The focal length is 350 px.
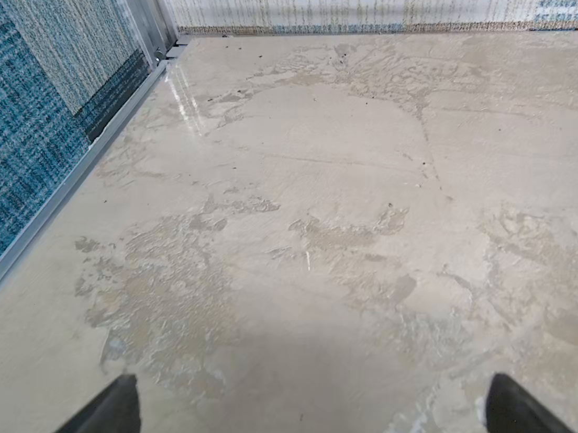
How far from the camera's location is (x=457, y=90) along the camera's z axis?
11.18 inches

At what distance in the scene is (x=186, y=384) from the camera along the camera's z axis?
18.1 cm

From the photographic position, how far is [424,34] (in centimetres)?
34.6

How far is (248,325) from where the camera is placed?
0.193 meters

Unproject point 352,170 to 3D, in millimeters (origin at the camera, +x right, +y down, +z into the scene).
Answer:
(46, -32, 248)

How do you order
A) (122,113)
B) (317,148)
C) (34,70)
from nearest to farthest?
(317,148), (34,70), (122,113)

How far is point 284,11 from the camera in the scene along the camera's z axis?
0.419 meters

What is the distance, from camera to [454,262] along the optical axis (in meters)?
0.194

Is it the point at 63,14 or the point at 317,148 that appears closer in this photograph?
the point at 317,148

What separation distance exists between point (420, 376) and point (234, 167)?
0.589 ft

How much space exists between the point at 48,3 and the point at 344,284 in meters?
0.326

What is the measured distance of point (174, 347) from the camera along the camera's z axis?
0.193m

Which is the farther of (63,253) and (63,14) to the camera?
(63,14)

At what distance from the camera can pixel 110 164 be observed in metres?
0.296

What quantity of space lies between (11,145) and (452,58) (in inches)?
15.17

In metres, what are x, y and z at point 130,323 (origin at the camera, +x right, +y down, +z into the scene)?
(-0.086, 0.054, 0.205)

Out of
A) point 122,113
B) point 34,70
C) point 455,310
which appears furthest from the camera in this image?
point 122,113

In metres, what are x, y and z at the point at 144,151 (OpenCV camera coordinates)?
(-0.119, -0.052, 0.299)

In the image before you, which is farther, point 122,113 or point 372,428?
point 122,113

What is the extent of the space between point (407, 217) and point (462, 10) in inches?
11.38

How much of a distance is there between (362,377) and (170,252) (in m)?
0.135

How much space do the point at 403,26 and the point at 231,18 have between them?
0.212 meters

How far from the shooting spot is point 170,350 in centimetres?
19.3
